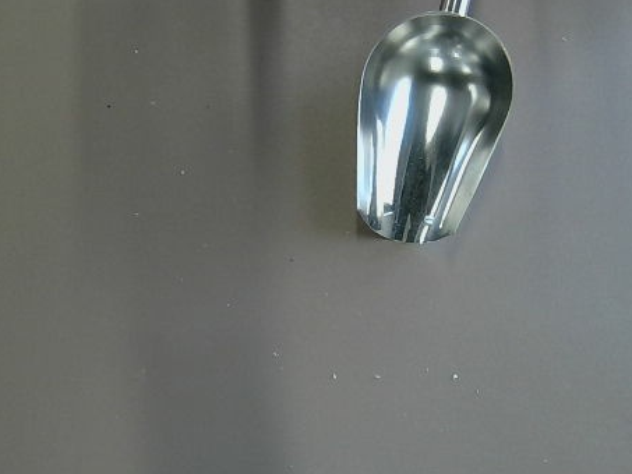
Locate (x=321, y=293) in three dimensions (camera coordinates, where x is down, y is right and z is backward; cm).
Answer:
(3.8, 0.4, -43.8)

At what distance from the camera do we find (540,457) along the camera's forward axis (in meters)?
0.422

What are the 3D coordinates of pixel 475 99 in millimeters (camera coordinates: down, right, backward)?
(-89, 103, -417)

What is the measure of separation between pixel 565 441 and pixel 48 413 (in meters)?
0.347

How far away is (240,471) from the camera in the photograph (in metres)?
0.430

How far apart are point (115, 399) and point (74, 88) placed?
0.218 metres

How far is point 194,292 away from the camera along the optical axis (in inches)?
17.40

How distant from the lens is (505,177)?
43.9cm

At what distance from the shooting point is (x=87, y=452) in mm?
436

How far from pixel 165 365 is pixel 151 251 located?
3.09 inches

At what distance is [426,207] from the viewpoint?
42.4 cm

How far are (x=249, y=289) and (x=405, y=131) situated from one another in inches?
5.86

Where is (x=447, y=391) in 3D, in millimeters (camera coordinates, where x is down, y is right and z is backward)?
(103, 88, -429)

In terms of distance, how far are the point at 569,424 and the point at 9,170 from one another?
1.377 feet

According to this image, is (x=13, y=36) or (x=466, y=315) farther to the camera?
(x=13, y=36)

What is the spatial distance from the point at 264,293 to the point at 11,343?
17.6cm

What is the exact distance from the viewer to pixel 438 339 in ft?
1.417

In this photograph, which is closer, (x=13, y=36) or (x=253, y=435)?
(x=253, y=435)

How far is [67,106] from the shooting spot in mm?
457

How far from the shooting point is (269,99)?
1.480ft
